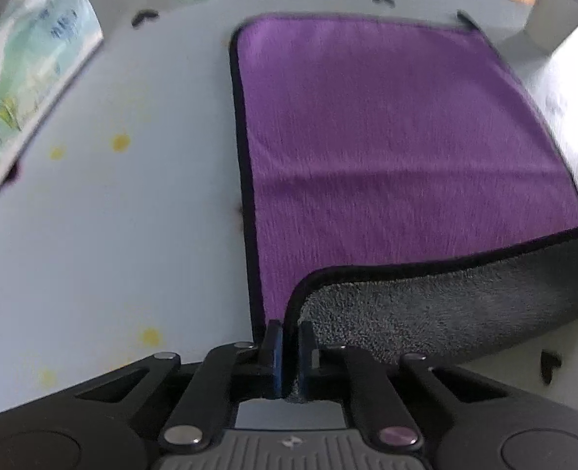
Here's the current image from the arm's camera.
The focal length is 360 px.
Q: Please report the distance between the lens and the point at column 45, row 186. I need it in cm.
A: The depth at the point at column 45, row 186 is 21.5 cm.
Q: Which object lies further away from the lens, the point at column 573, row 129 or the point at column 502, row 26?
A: Between the point at column 573, row 129 and the point at column 502, row 26, the more distant from the lens is the point at column 502, row 26.
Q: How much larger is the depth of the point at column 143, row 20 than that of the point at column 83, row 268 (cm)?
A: From the viewpoint, the point at column 143, row 20 is farther than the point at column 83, row 268 by approximately 9.7 cm.
